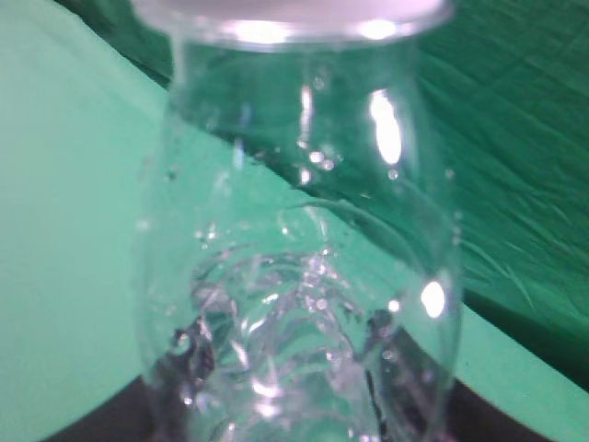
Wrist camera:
the depth at the spot at pixel (460,140) in centimetres?
Answer:
39.6 cm.
Depth-wise, which is further back, the spot at pixel (490,203) or the spot at pixel (105,290)?
Answer:
The spot at pixel (490,203).
Can you tell how far the spot at pixel (479,72) is from the camera in centimetres?
Answer:
36.2 cm.
